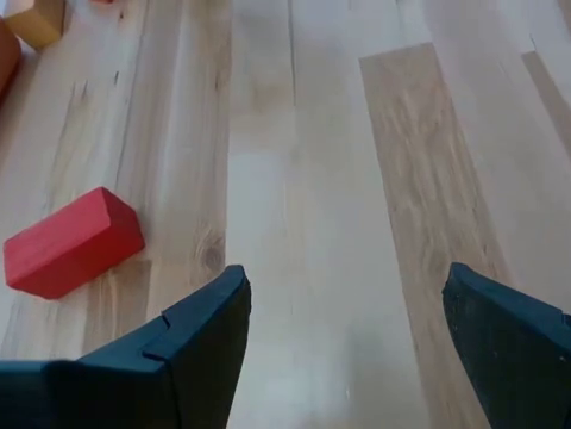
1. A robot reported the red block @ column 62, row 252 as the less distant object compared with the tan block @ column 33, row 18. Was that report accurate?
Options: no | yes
yes
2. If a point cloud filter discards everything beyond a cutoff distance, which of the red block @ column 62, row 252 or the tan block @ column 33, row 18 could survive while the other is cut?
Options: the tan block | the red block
the red block
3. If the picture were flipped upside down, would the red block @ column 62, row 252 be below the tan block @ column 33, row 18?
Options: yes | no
no
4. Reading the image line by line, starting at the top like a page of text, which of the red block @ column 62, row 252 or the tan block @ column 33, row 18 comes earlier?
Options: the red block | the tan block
the tan block
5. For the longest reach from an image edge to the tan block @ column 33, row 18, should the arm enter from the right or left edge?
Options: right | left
right
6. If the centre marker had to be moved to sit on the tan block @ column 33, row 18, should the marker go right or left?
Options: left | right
left
